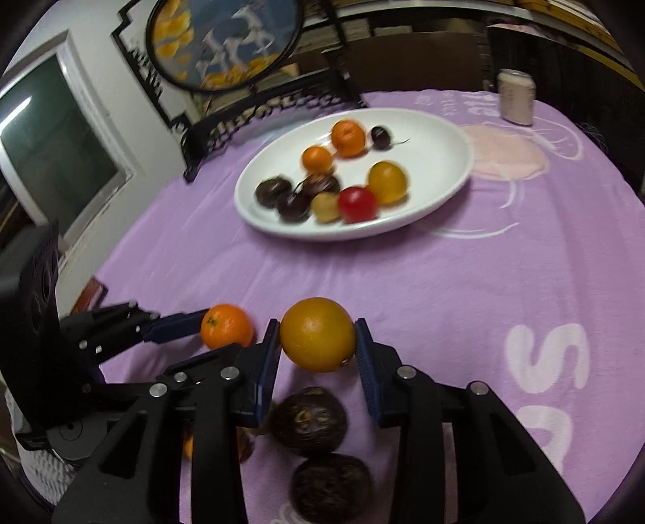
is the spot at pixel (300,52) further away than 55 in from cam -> Nope
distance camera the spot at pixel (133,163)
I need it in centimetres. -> 98.4 cm
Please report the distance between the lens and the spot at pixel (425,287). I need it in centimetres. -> 15.6 cm
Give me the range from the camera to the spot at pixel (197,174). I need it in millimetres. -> 465 mm
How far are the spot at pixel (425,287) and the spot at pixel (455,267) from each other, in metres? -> 0.028 m
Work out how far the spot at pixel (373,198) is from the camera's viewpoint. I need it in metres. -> 0.182 m
